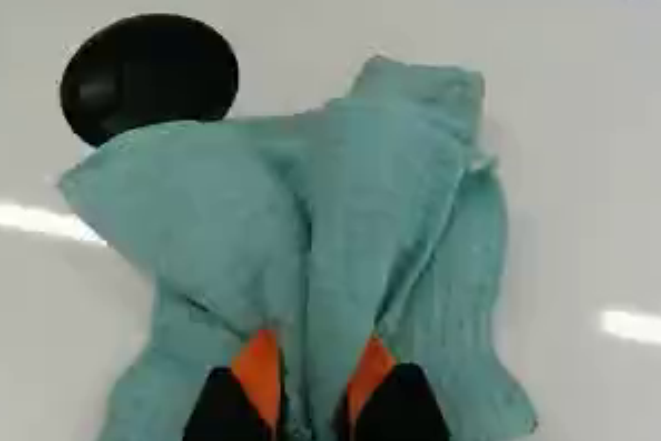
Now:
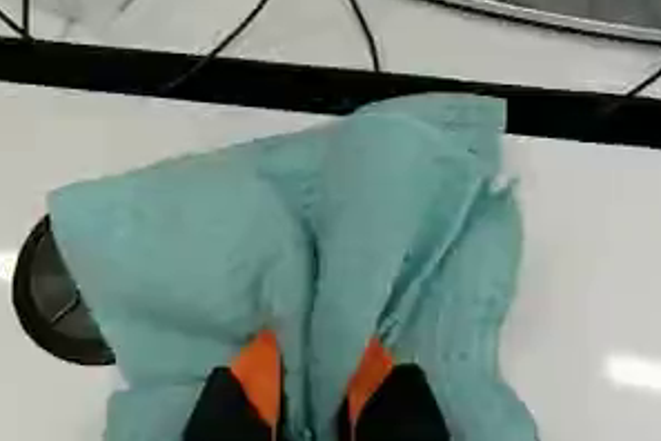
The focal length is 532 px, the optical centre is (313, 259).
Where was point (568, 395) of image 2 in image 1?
[537, 175]
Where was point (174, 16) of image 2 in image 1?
out of view
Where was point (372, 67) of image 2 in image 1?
out of view
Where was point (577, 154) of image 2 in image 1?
out of view
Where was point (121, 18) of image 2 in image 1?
out of view
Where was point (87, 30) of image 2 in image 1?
out of view
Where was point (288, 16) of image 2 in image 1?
out of view
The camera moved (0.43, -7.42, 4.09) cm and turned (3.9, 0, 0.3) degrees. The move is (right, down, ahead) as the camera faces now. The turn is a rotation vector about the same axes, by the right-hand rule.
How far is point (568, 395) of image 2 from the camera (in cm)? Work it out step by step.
In image 1: (537, 175)
Lens distortion: small
Corrected for the turn = (537, 175) rotated by (-3.9, 0, -0.3) degrees = (535, 211)
Shift in y = 211 − 395 = -184 px
Pixels from centre = 211 − 259 = -48 px
Depth = (focal length × move down − pixels from centre × move ahead) ÷ shift = (532 × (-7.42) − (-48) × 4.09) ÷ (-184) = (-3947.44 − (-196.32)) ÷ (-184) = -3751.12 ÷ (-184) = 20.4 cm
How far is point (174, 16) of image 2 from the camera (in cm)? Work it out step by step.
In image 1: out of view, so can't triangulate
Depth by eye ≈ 29.2 cm
